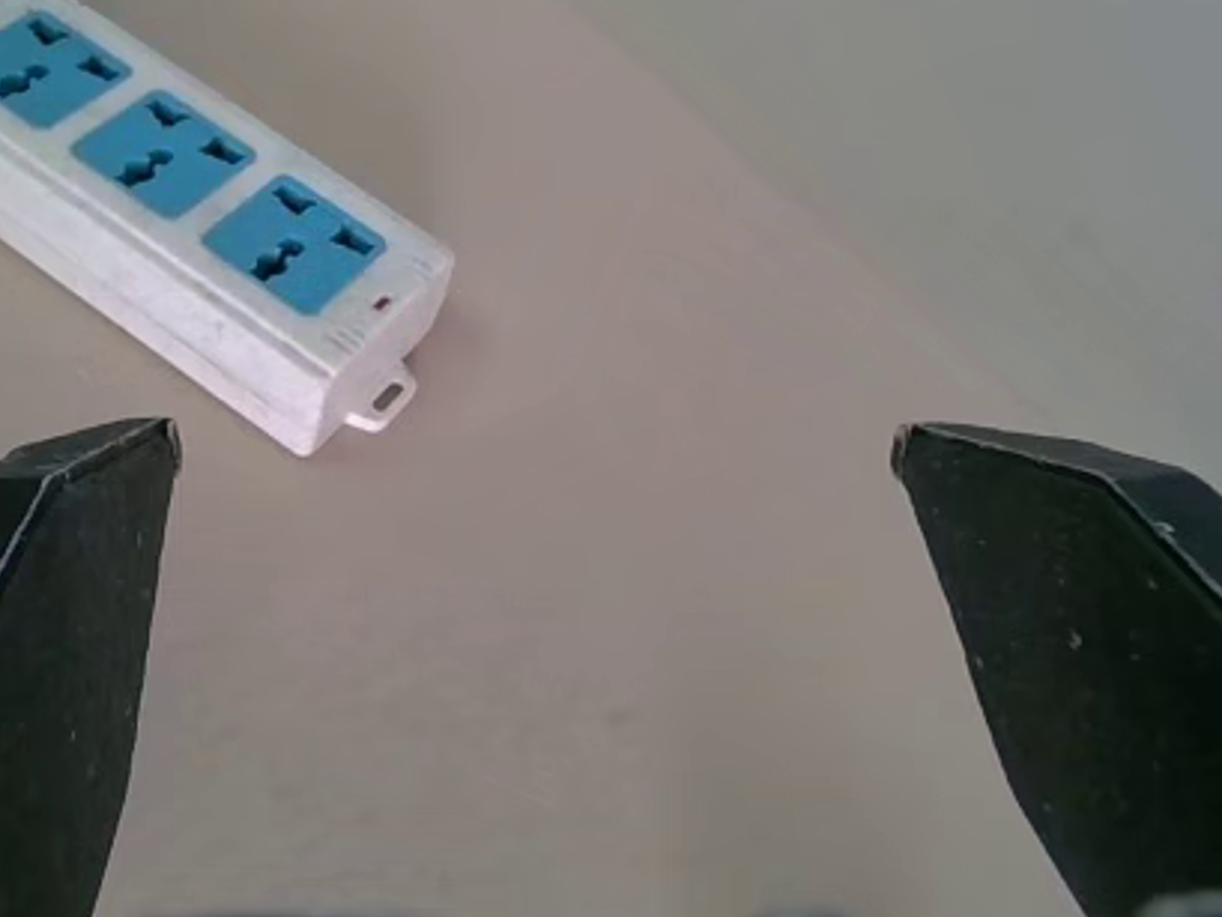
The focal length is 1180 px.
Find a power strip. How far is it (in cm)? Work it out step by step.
Pixel: (177, 213)
Endpoints: (48, 273), (185, 73)
Span in pixels = sqrt((185 - 48)**2 + (273 - 73)**2) = 242 px
True span ~ 6.1 cm
Depth = focal length * true span / span in pixels = 1180 * 6.1 / 242 = 29.7 cm
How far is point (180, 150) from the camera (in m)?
0.29
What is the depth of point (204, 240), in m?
0.27
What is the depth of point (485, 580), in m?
0.29
